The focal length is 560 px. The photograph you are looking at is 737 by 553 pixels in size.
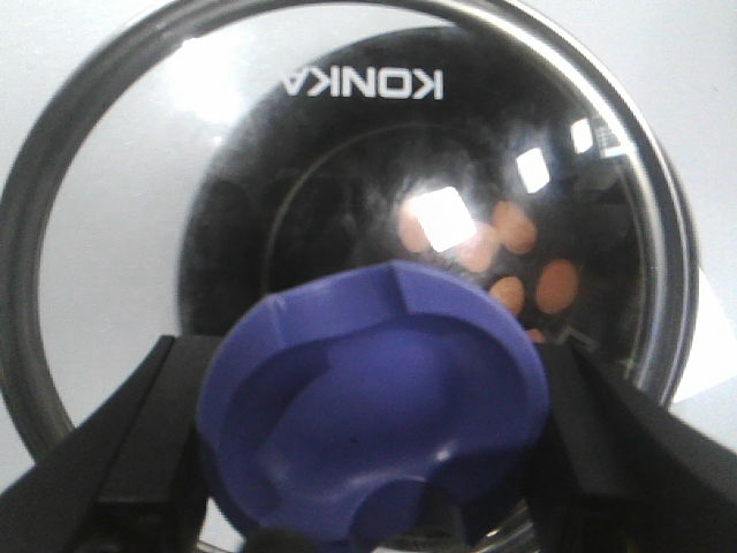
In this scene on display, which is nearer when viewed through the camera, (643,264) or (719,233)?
(643,264)

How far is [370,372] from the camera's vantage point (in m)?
0.082

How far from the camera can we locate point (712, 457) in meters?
0.073

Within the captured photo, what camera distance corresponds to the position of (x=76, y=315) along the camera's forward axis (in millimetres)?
290

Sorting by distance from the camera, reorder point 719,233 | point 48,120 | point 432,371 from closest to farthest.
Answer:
point 432,371 → point 48,120 → point 719,233

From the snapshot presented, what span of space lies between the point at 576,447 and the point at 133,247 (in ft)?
0.836

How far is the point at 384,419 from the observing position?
0.276 feet

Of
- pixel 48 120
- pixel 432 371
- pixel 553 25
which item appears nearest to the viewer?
pixel 432 371

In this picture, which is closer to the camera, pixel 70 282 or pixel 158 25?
pixel 158 25

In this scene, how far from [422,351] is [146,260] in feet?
0.781

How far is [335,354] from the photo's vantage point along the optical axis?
0.081m

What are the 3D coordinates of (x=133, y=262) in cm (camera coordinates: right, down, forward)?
(-12.0, 0.6, 28.8)

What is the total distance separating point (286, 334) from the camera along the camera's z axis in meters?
0.076

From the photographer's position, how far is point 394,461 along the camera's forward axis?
85mm

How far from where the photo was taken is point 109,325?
29.0 centimetres

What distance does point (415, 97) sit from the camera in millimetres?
173

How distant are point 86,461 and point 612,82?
0.509ft

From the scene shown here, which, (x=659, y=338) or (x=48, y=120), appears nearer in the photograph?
(x=48, y=120)

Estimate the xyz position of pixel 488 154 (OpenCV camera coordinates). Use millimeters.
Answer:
(37, -30, 176)

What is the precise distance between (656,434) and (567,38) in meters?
0.120

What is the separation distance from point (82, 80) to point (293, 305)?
0.313 feet

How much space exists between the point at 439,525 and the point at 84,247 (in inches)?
10.28

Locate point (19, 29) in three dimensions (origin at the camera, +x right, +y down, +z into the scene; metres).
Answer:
(-0.177, -0.112, 0.286)
